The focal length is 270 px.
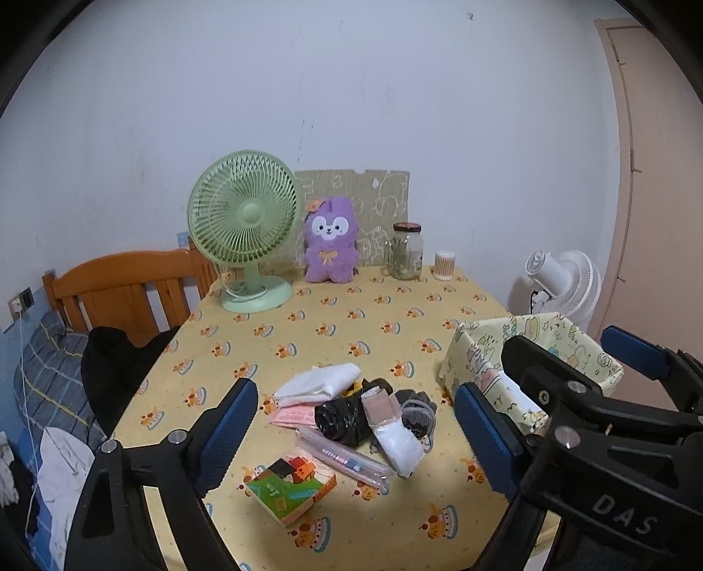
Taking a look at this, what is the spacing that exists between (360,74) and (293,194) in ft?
1.430

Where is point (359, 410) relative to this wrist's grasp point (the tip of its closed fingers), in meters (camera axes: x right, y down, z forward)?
(0.005, 0.064, 0.116)

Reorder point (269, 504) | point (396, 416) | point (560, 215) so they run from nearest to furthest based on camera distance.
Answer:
point (269, 504) < point (396, 416) < point (560, 215)

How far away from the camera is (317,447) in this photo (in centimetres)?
23.4

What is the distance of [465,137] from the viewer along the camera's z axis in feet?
2.088

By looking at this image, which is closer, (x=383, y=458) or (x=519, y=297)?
(x=383, y=458)

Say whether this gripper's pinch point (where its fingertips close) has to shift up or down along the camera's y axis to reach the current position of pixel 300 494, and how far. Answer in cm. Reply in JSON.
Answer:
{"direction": "down", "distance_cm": 13.1}

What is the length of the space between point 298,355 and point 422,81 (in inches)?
30.57

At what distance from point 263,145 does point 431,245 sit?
1.850 ft

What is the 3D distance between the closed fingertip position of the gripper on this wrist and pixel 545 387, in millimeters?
88

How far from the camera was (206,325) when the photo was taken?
0.495 meters

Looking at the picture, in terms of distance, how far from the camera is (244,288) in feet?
1.921

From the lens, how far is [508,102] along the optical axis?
57.6cm

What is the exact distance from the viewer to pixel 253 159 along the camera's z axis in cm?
39.6

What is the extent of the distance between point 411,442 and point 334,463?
7.8 centimetres

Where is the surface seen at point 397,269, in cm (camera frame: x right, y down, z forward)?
(11.1, -9.9, 69.3)

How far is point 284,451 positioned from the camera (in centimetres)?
26.3

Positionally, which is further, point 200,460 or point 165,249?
point 165,249

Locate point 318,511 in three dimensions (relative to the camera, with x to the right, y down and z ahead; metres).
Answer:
(-0.034, 0.191, 0.200)

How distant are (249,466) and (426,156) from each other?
0.797m

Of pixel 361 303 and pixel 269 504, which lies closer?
pixel 269 504

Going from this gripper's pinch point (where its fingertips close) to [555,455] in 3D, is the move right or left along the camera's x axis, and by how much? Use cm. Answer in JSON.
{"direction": "right", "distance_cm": 4.6}

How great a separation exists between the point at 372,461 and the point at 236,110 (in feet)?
2.670

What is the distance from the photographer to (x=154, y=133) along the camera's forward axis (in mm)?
505

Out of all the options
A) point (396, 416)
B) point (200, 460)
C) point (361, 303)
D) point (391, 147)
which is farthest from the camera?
point (391, 147)

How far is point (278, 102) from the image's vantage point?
54.5cm

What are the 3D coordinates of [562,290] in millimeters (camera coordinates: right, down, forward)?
(667, -53, 682)
